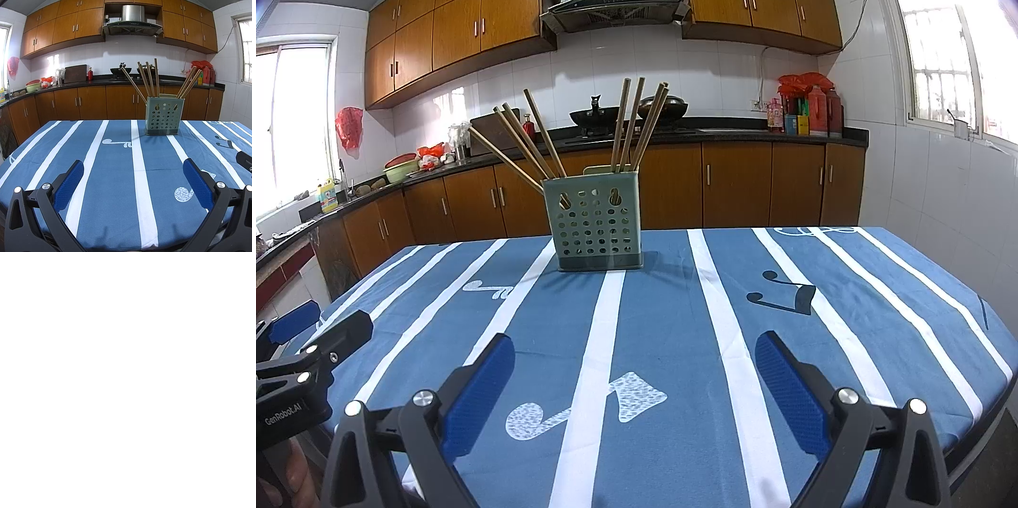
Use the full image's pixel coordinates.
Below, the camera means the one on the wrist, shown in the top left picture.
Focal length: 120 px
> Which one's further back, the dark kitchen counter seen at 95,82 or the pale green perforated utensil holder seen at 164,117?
the dark kitchen counter
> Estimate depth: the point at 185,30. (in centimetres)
127.5 cm
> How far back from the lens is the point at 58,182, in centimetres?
7.1 cm
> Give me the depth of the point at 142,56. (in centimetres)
178.9 cm
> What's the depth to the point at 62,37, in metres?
1.252 m
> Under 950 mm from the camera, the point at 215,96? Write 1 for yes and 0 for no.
0
